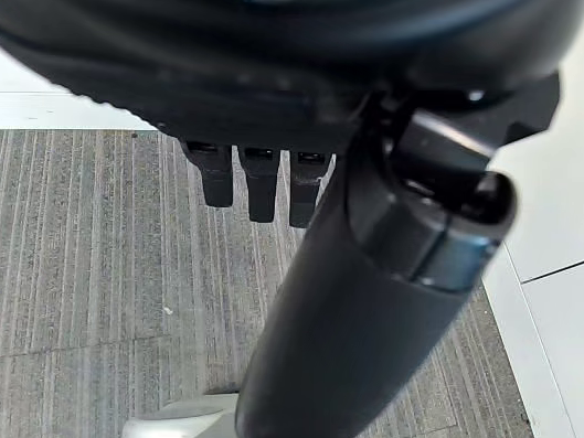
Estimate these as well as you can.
| lens-to-surface at (499, 1) distance | 0.038 meters. |
| proximity winner the surface at (199, 257) vs the surface at (287, 61) | The surface at (287, 61). |
| the surface at (579, 173) distance from viewpoint | 0.488 meters. |
| viewer distance to the surface at (359, 378) | 0.062 meters. |
| the surface at (215, 239) depth | 0.678 meters. |
